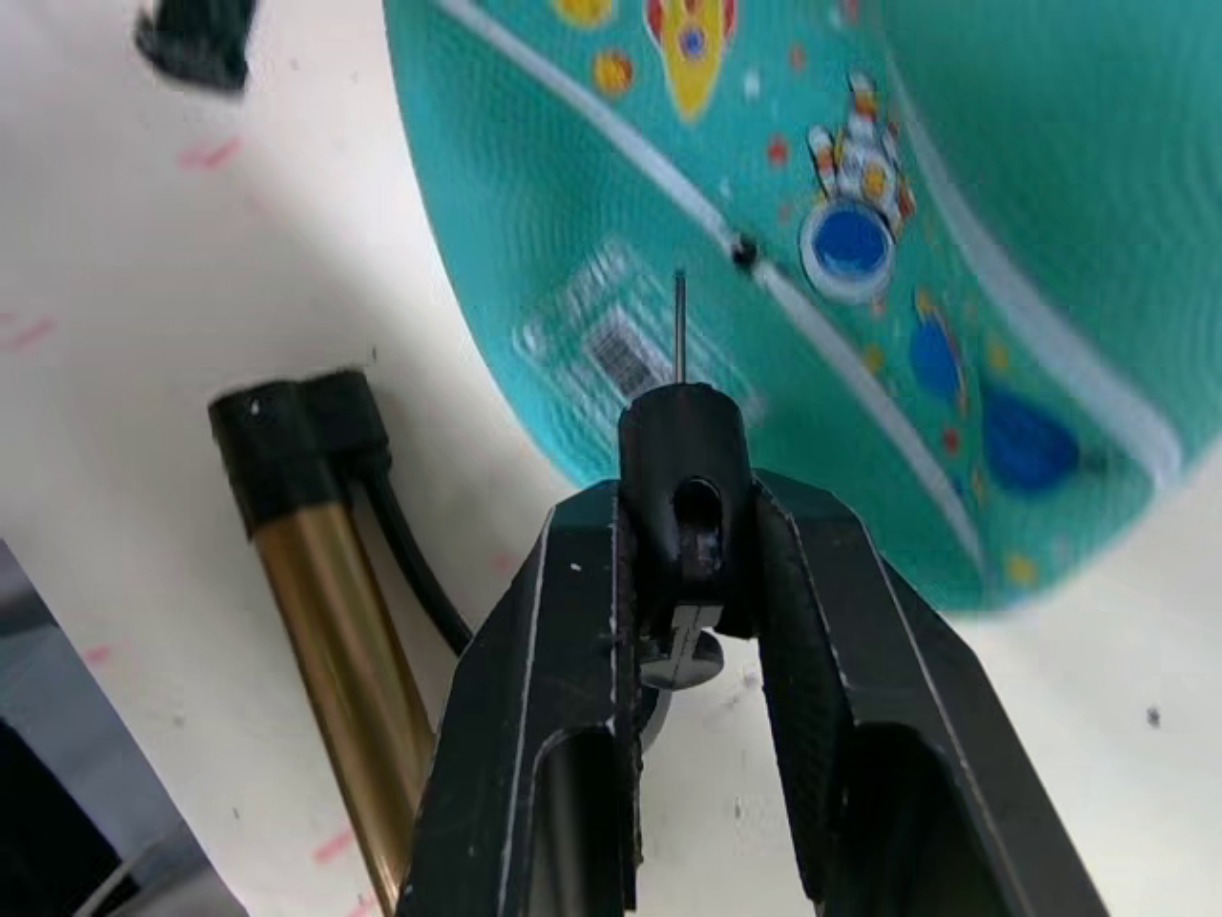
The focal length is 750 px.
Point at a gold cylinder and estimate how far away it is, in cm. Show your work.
Location: (363, 692)
Endpoints: (318, 722), (415, 688)
Apparent span = sqrt((415 - 318)**2 + (722 - 688)**2) = 103 px
Actual span ~ 2.8 cm
Depth = focal length * actual span / apparent span = 750 * 2.8 / 103 = 20.4 cm
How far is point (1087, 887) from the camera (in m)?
0.054
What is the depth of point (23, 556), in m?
0.249
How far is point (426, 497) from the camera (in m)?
0.239
